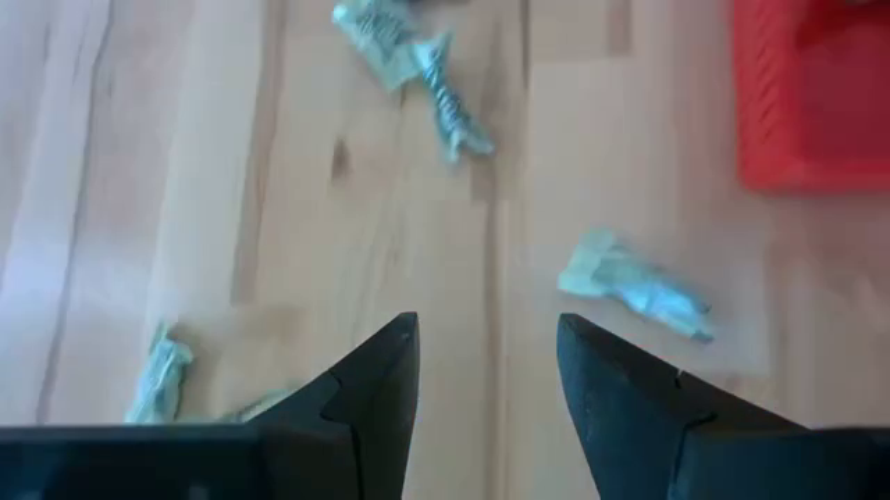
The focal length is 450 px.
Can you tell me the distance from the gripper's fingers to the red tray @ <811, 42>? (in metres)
0.179
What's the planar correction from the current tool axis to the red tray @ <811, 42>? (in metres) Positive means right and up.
0.131, 0.074
